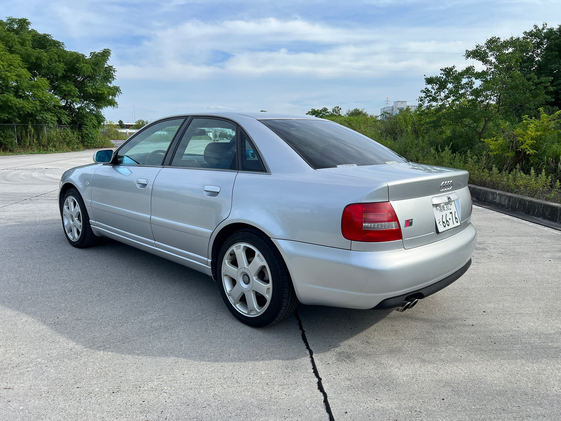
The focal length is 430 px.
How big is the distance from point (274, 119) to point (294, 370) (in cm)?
191

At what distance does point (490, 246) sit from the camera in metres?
5.24

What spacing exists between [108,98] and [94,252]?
2962 centimetres

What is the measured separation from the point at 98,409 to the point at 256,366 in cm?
89

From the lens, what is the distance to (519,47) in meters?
11.0

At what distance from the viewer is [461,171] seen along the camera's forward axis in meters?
3.18

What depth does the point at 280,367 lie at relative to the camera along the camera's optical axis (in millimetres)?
2621

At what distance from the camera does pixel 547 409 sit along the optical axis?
2.23 meters

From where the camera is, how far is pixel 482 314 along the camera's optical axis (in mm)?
3385

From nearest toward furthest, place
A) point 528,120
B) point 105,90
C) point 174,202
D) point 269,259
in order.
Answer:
point 269,259
point 174,202
point 528,120
point 105,90

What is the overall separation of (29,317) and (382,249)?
2636 millimetres

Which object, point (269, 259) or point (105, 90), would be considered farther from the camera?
point (105, 90)

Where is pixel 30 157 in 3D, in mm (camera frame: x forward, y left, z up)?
(21547, 12404, 2614)

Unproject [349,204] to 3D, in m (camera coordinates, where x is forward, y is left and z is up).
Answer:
(2.49, -0.40, 0.04)

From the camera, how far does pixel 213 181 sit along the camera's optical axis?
326cm

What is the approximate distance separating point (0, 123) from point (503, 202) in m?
27.9

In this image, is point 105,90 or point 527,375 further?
point 105,90

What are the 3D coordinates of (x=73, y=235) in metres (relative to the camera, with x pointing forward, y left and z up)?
(5.07, 2.42, -0.30)

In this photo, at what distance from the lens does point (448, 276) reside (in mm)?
2906

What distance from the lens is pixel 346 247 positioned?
8.28ft

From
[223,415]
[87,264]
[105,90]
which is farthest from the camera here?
[105,90]

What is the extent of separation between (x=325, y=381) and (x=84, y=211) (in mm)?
3499
